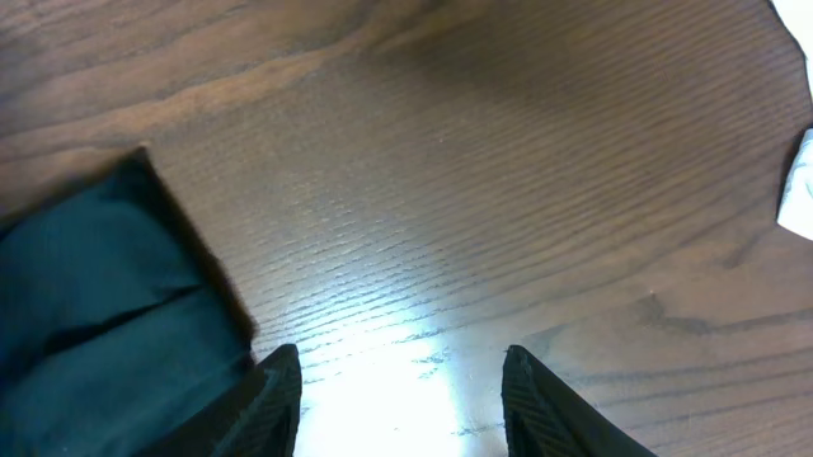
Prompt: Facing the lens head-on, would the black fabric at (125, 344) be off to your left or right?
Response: right

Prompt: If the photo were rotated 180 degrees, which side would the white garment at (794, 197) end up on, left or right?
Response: left

